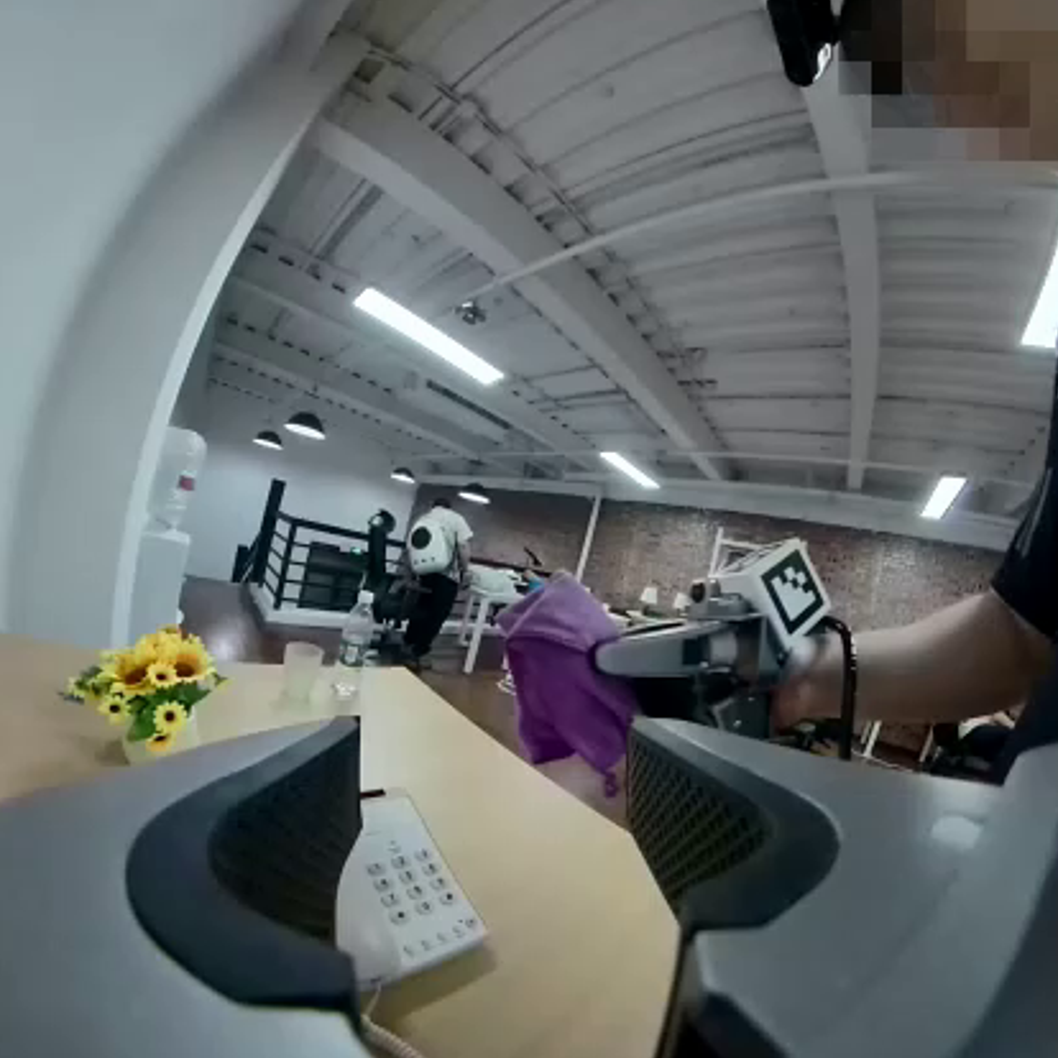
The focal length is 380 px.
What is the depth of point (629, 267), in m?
2.000
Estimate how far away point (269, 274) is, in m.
2.700
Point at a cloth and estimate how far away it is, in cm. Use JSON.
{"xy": [560, 681], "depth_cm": 27.3}
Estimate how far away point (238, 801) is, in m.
0.047
